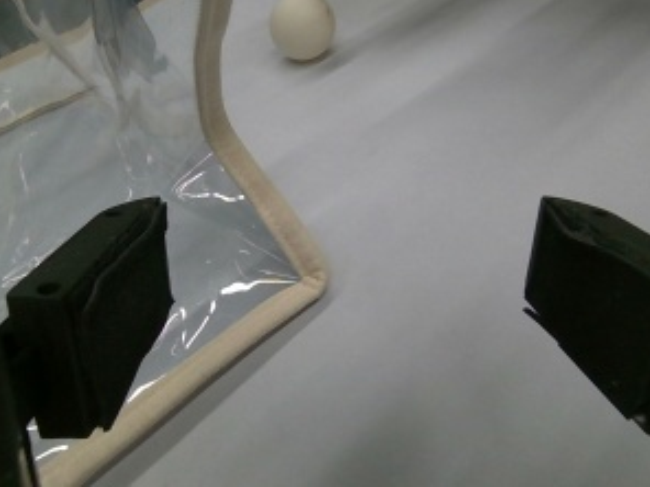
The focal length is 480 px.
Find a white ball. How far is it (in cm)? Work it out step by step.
Pixel: (301, 16)
Edges: (271, 25), (334, 25)
Span in pixels = 334 - 271 = 63 px
Actual span: about 3.7 cm
Depth = focal length * actual span / span in pixels = 480 * 3.7 / 63 = 28.2 cm
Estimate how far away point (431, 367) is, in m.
0.15
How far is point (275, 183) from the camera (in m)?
0.22
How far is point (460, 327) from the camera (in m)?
0.15
